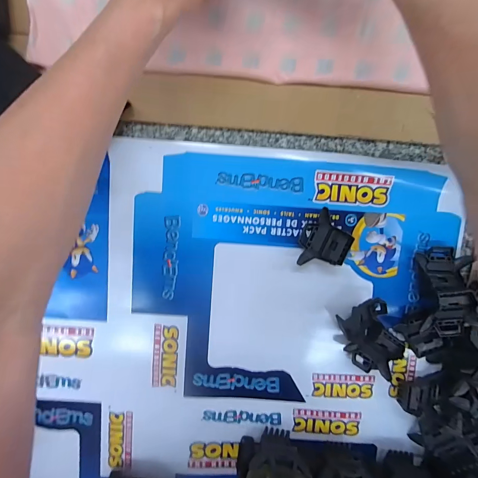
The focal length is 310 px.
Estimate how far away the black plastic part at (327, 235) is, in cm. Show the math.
Endpoints: (325, 207), (325, 262)
Physical size ≈ 6.4 cm
Size in pixels = 262 − 207 = 55 px
Distance = focal length × physical size / size in pixels = 310 × 6.4 / 55 = 36.1 cm
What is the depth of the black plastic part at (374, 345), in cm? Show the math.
Endpoints: (354, 306), (390, 382)
Physical size ≈ 9.9 cm
Size in pixels = √((390 − 354)² + (382 − 306)²) = 84 px
Distance = focal length × physical size / size in pixels = 310 × 9.9 / 84 = 36.5 cm
